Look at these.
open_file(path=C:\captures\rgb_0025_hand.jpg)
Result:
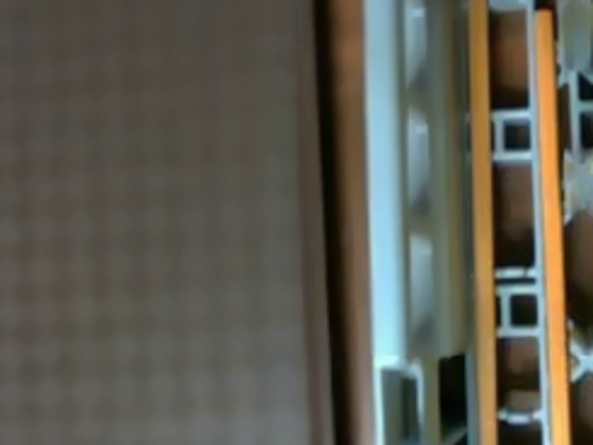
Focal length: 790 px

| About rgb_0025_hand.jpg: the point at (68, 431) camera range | 367mm |
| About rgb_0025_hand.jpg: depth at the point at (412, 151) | 239mm |
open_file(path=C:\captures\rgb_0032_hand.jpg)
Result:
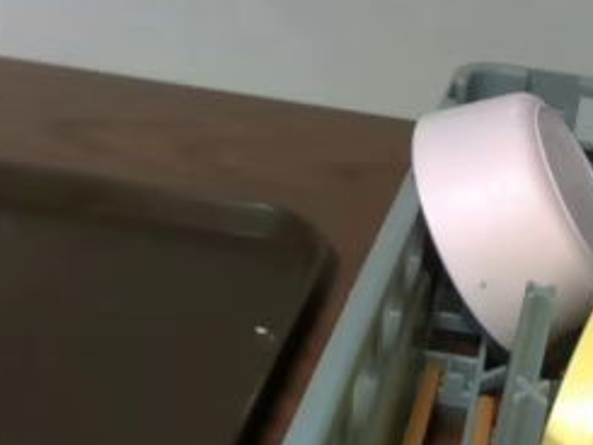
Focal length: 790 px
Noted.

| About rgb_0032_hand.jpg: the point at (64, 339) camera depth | 388mm |
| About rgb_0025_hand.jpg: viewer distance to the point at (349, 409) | 322mm |
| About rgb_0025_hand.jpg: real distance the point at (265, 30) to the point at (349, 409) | 164mm |
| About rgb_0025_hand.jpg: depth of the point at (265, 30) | 348mm |
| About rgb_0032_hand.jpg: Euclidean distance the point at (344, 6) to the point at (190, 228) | 219mm |
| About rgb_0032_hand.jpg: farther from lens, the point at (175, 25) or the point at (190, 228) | the point at (175, 25) |
